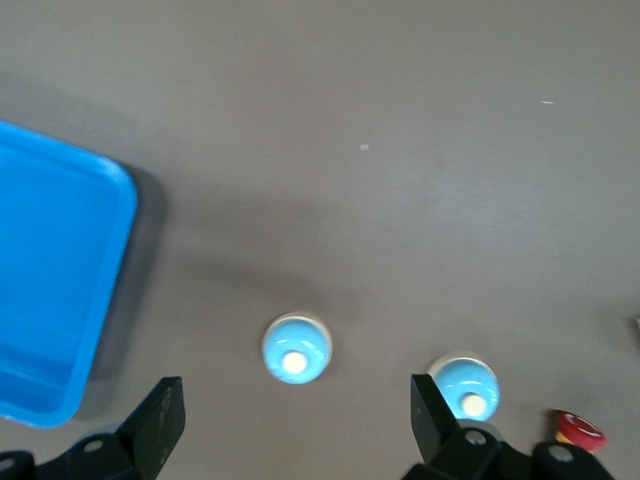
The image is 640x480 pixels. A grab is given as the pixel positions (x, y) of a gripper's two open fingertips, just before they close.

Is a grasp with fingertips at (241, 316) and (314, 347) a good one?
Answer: No

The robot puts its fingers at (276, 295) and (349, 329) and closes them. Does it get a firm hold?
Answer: No

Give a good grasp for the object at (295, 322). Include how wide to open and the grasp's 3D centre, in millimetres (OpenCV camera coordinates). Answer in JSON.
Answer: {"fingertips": [[254, 334], [341, 355]], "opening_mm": 83, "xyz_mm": [-23, 96, 362]}

